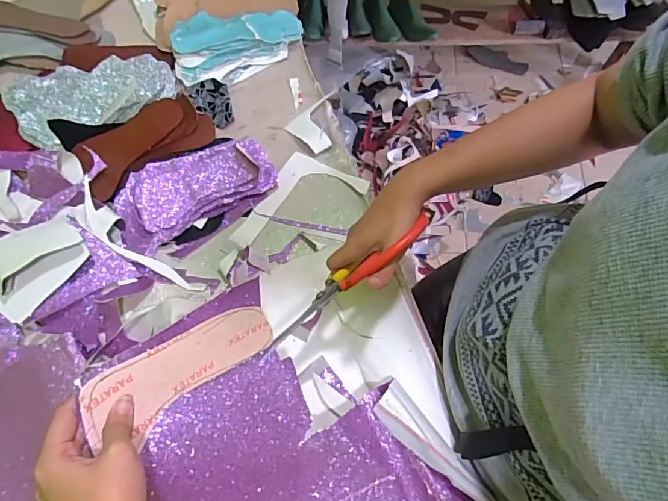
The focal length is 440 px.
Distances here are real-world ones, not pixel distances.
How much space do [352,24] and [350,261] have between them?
3.973 feet

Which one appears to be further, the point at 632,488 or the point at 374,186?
the point at 374,186

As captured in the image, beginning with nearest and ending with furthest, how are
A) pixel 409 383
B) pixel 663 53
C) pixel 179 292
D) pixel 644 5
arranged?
pixel 663 53, pixel 409 383, pixel 179 292, pixel 644 5

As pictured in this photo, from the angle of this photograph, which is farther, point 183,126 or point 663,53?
point 183,126

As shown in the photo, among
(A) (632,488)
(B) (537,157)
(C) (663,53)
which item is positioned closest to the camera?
(A) (632,488)

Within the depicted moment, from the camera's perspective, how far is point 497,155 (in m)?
0.415

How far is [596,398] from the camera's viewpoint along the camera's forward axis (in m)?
0.242

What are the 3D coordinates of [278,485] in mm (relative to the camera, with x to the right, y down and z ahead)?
(-50, 214, 405)

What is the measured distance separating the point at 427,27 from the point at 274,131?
0.993m

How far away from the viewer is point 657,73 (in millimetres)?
295

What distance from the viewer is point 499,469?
41.2cm

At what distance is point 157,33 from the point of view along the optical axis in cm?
73.3

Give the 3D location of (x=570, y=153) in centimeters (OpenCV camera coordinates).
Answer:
(22.2, -9.1, 41.1)

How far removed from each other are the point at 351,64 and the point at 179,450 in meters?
1.617

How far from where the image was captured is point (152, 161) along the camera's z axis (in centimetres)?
61.6

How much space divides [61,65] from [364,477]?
0.728 metres

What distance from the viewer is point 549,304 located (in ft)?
1.024

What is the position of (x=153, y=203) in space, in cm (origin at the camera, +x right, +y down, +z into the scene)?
(-23.9, -6.3, 59.3)

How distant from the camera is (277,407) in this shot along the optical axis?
16.20 inches

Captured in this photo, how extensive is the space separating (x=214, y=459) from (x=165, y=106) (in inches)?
18.64

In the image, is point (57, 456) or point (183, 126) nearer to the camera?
point (57, 456)

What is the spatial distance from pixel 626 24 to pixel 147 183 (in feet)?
4.770

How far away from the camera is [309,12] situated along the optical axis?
1432mm
